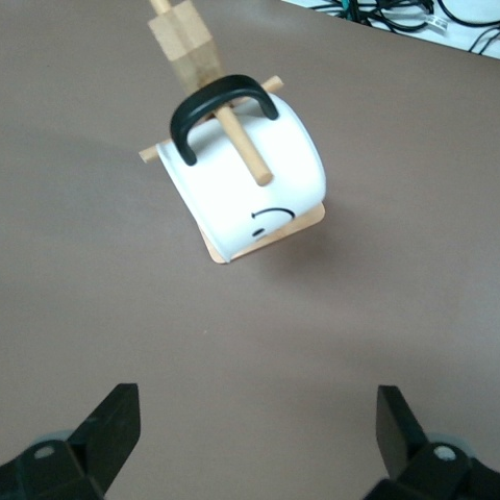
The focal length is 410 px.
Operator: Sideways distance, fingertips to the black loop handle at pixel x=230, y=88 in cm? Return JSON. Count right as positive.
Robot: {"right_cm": -1.8}
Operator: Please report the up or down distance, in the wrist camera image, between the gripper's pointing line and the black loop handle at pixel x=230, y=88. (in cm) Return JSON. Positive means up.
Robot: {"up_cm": 14.7}
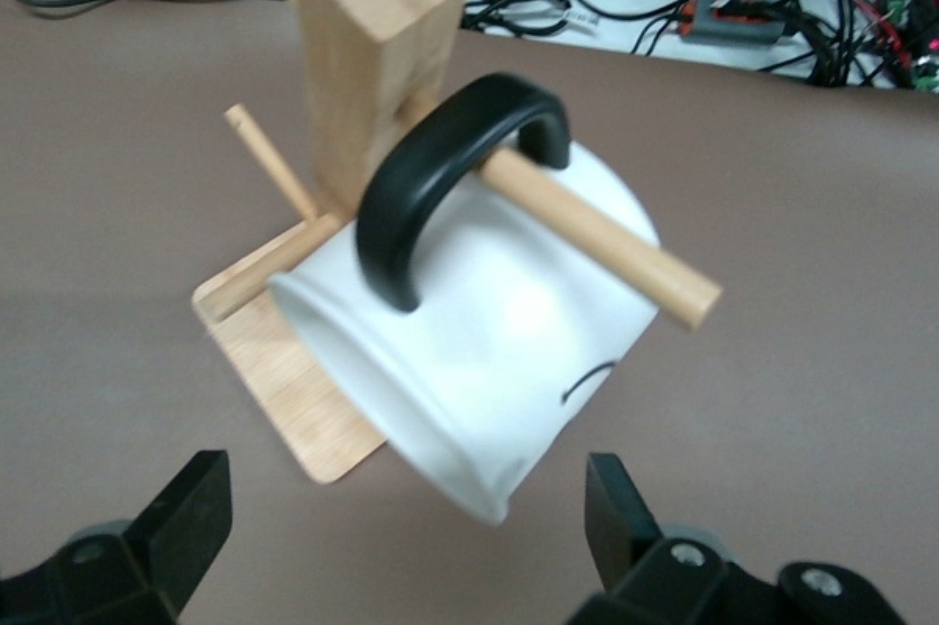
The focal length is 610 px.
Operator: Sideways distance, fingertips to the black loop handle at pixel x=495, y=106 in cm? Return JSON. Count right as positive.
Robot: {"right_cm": 2.1}
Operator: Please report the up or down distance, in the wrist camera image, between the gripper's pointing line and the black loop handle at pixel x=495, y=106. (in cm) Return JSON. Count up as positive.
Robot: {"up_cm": 9.7}
